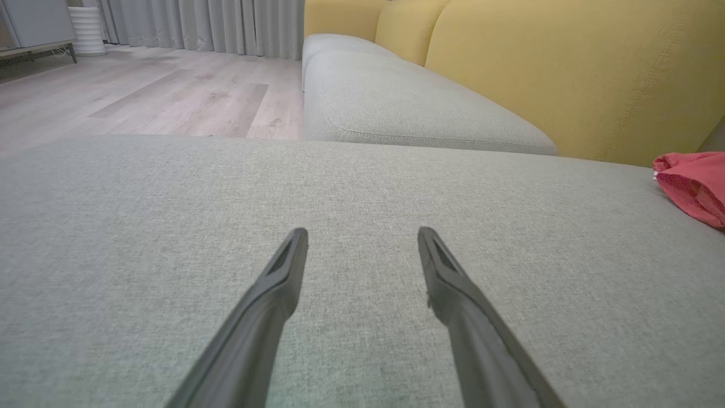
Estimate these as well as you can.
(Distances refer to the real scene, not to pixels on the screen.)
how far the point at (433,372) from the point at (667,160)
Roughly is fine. Roughly 0.44 m in a straight line.
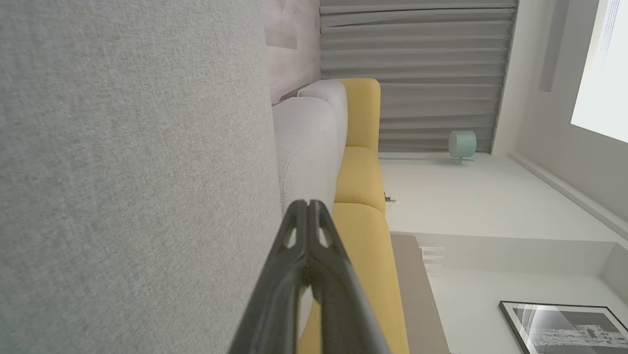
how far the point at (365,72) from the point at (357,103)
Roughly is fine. Roughly 0.90 m in a straight line.
